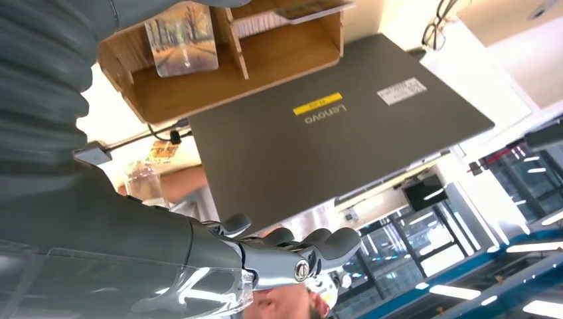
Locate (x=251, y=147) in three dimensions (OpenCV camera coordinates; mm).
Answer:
(-39, -21, 387)

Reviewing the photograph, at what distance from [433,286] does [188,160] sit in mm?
5275

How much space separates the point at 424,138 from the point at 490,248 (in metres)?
5.570

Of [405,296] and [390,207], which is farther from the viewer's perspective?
[405,296]

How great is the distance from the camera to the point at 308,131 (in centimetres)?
39.3

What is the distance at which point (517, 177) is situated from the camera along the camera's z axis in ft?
15.575

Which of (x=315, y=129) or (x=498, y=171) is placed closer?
(x=315, y=129)

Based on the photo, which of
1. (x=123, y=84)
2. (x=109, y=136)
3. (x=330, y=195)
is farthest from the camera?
(x=109, y=136)

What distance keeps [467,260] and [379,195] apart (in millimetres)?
2708

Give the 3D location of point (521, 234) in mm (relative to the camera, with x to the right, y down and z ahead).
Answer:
(3894, 1148, 4576)

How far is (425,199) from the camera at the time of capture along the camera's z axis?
3.112 m

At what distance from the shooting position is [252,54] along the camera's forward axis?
11.22 inches

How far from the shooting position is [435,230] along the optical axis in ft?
15.603

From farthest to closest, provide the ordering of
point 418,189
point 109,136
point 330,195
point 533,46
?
point 418,189
point 533,46
point 109,136
point 330,195

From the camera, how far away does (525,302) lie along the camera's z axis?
3632mm

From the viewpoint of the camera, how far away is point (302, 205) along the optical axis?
0.331 metres

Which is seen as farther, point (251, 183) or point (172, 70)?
point (251, 183)

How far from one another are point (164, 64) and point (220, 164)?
150 millimetres

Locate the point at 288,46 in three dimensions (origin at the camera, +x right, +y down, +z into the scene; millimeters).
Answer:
(8, -118, 289)

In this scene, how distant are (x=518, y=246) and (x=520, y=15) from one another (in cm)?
543.4

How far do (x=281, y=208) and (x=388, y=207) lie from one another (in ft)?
10.543

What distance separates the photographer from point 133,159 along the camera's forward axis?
1.772ft

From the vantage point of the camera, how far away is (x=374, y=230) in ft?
15.812
